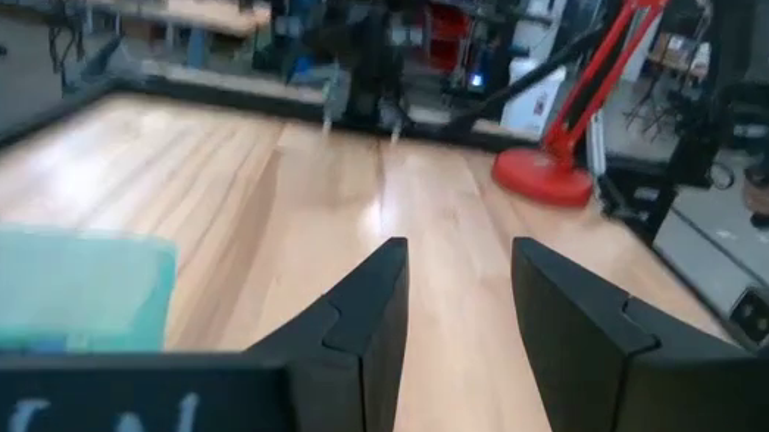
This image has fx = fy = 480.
Question: lateral offset of the teal bin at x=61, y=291 from the end effector's fingertips. (Unit: millimetres) Spell it out.
Answer: left by two hundred thirty-five millimetres

Question: Work out how far the teal bin is from the camera's viewpoint. (Unit: millimetres) Spell it out.
Answer: two hundred ninety-five millimetres

Question: Up-down offset from the TCP line to the teal bin, per the wrist camera in millimetres? Spell it out.
Answer: down by one hundred eleven millimetres

